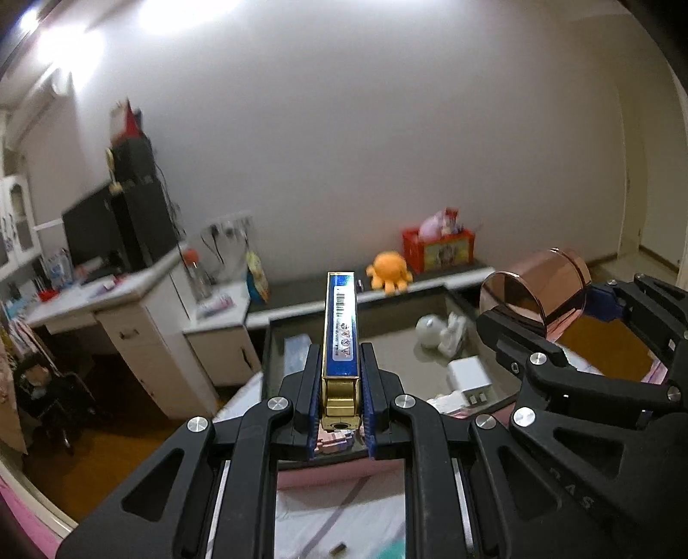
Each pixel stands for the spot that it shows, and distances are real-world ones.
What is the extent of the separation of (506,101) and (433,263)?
3.721 feet

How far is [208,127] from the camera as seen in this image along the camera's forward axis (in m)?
0.98

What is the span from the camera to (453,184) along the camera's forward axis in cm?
125.2

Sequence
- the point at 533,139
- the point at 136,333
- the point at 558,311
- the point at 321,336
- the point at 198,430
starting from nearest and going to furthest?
the point at 198,430 → the point at 558,311 → the point at 321,336 → the point at 136,333 → the point at 533,139

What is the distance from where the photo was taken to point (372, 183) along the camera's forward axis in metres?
1.21

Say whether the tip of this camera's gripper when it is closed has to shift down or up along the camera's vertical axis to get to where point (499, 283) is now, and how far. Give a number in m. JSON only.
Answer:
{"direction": "up", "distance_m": 0.035}

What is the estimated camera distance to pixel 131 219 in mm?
805

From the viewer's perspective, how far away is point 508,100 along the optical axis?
3.427 feet

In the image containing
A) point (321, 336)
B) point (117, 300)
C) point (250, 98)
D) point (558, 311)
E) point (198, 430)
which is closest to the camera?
point (198, 430)

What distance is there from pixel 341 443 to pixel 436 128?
1390mm

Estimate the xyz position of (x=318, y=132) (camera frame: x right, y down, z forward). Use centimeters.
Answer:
(-8.8, -69.4, 107.5)

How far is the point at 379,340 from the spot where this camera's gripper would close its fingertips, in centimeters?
26.7

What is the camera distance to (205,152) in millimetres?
1035

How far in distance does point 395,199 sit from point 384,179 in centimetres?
11.3

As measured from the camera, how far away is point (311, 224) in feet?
4.14

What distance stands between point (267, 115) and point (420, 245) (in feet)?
3.05

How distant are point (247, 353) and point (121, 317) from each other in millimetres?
565

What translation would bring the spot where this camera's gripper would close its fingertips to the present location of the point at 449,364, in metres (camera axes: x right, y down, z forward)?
(0.135, 0.063, 0.160)

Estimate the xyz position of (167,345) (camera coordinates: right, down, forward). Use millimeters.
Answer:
(-667, 246, 864)

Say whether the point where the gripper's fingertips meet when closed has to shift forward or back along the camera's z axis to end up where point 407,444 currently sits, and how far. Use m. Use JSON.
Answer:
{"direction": "back", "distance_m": 0.065}

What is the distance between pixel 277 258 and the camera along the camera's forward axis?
1.31 metres

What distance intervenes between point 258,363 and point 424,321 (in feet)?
3.10

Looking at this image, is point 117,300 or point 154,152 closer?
point 117,300

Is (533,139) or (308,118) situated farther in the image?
(533,139)

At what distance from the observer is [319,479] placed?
19.3 centimetres

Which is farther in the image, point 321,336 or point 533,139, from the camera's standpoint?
point 533,139

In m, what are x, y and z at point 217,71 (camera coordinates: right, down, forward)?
(-0.576, -1.013, 0.860)
